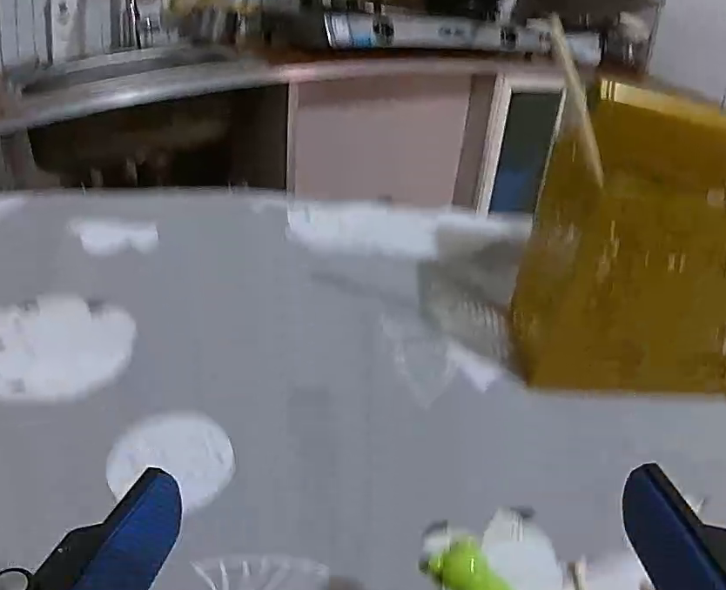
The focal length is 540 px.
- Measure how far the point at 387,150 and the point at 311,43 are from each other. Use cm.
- Between the point at 387,150 and the point at 311,43, the distance is 32.4 cm.
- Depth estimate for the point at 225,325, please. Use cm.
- Looking through the camera, the point at 225,325 is about 31.6 cm away.
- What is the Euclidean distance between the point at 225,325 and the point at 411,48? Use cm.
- Taking depth into account, the point at 225,325 and the point at 411,48 are 106.7 cm apart.
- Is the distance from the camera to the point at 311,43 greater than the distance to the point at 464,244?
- Yes.
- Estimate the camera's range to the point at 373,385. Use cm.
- The point at 373,385 sits 28.5 cm from the camera.
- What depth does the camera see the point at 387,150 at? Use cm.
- The distance from the camera to the point at 387,150 is 127.4 cm.
